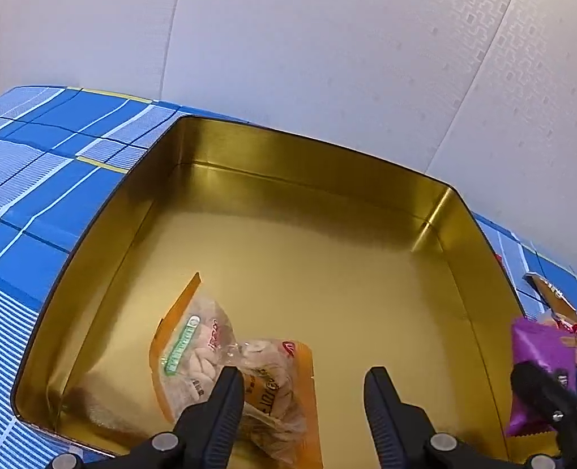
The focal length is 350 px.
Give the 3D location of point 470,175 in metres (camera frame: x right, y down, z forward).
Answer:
(0.251, -0.089, 0.432)

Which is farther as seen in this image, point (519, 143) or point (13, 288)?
point (519, 143)

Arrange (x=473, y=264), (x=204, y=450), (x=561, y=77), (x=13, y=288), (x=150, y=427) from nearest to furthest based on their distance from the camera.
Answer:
(x=204, y=450) < (x=150, y=427) < (x=13, y=288) < (x=473, y=264) < (x=561, y=77)

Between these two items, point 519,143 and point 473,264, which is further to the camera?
point 519,143

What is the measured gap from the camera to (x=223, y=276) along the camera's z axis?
22.8 cm

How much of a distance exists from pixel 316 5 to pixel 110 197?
0.334 meters

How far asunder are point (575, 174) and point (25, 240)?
645 mm

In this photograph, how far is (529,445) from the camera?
149 millimetres

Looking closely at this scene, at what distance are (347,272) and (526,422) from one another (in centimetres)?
16.7

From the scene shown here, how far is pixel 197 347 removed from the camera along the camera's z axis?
140mm

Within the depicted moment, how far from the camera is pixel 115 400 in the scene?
0.143 meters

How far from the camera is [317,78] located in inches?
16.05

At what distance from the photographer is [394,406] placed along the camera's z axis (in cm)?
8.3

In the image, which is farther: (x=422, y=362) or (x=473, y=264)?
(x=473, y=264)

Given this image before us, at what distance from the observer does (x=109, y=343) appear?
0.546 ft

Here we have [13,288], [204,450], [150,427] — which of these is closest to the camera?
[204,450]

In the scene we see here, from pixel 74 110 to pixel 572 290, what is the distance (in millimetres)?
712

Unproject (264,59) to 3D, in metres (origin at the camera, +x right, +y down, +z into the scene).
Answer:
(-0.033, -0.225, 0.404)

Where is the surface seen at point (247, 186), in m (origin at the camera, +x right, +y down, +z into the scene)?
(-0.037, -0.045, 0.315)

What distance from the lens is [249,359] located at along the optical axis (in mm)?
154

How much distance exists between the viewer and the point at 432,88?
1.252 feet

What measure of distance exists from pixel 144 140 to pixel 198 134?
8.5cm

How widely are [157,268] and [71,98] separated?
1.192 feet
